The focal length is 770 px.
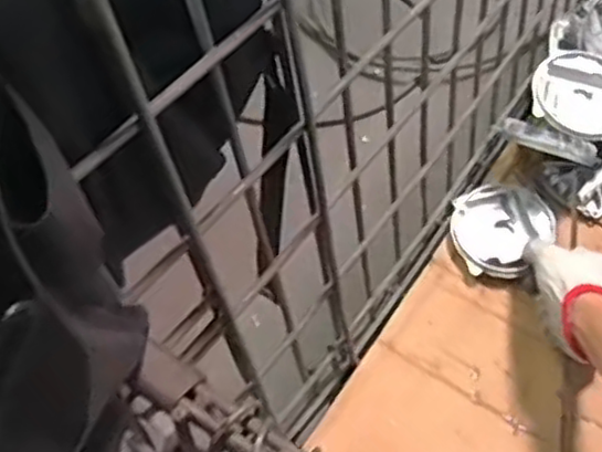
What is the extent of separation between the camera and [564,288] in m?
0.65

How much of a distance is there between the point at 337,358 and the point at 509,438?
0.562 feet

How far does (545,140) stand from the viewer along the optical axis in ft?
2.49

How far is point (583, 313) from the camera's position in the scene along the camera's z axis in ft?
2.05

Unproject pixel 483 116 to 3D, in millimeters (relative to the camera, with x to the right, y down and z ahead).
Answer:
(193, -115, 791)

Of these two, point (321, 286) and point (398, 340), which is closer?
point (321, 286)

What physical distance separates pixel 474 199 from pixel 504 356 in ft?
0.56

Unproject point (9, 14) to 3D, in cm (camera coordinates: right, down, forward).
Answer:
(-10.5, -7.7, 28.5)

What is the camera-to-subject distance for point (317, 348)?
0.71 m

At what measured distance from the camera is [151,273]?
0.44 m

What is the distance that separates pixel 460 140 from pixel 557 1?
224 mm

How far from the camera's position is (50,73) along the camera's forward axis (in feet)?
1.04

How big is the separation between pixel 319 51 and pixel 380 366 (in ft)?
1.93

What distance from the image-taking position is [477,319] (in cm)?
77.2

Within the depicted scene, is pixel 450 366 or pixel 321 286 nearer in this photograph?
pixel 321 286

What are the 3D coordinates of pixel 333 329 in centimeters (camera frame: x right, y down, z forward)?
(3.1, 9.3, 71.6)

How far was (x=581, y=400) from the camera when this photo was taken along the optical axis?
2.314 feet

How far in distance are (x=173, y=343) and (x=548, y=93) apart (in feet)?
1.65

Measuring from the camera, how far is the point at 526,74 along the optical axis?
2.951 ft

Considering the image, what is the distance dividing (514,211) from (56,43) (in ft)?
1.94
